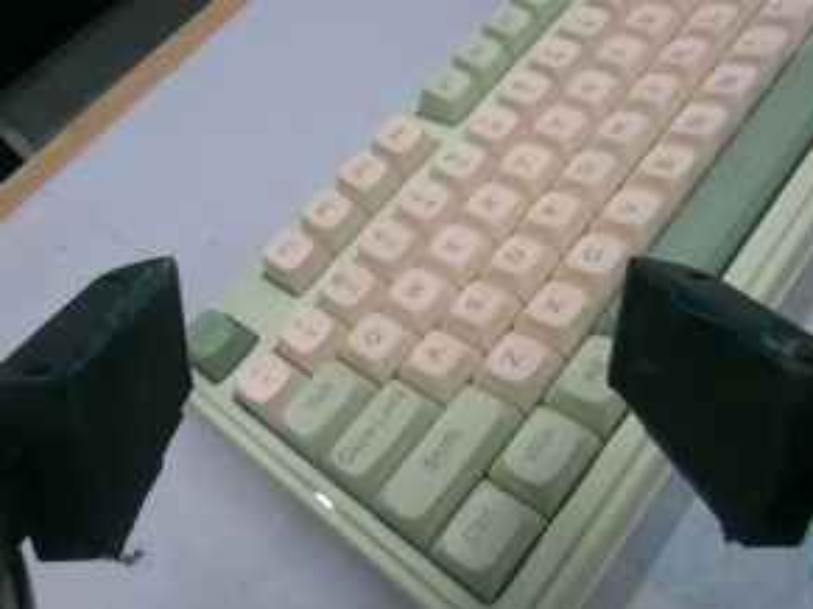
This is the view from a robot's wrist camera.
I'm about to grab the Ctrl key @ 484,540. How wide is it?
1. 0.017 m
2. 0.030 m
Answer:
1.
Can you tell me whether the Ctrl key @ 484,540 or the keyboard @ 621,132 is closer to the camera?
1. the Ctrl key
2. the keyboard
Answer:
1.
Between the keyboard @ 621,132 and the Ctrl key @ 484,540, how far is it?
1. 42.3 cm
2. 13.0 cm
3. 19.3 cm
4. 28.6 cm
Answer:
2.
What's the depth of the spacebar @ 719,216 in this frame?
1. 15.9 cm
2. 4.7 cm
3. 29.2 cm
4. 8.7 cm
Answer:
1.
